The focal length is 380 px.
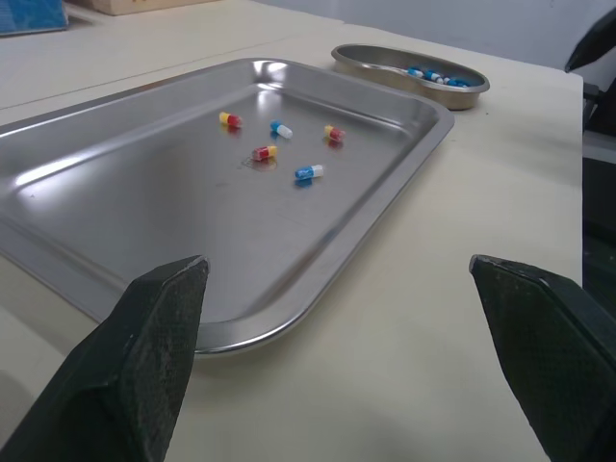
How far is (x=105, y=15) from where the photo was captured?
0.539m

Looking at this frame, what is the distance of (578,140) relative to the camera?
14.43 inches

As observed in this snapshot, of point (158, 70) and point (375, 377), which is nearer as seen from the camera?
point (375, 377)

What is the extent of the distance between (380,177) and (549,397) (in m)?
0.201

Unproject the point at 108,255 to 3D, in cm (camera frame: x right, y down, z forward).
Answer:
(-9.4, 1.1, 17.4)

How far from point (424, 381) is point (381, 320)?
0.103 ft

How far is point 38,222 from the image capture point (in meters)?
0.187

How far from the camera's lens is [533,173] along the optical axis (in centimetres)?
29.9

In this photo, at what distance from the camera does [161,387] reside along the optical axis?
0.069 meters

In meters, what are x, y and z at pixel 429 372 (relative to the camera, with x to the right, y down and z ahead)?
(0.046, 0.054, 0.146)

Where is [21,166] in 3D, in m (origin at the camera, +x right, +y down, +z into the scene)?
(-0.164, -0.038, 0.211)

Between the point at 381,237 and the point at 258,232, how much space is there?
0.068m

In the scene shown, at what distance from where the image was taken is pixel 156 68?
0.396m

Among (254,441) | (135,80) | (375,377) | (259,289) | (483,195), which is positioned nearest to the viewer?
(254,441)

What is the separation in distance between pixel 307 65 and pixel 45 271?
30.8 centimetres

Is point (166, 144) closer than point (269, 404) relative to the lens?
No

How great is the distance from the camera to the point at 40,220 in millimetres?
188

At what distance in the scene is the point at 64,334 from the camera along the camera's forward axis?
140mm

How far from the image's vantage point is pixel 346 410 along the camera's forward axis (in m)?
0.131

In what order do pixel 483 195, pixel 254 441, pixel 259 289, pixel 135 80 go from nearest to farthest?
pixel 254 441, pixel 259 289, pixel 483 195, pixel 135 80

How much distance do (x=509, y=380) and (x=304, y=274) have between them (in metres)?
0.078

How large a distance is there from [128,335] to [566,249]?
0.799ft

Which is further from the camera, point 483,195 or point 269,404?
point 483,195
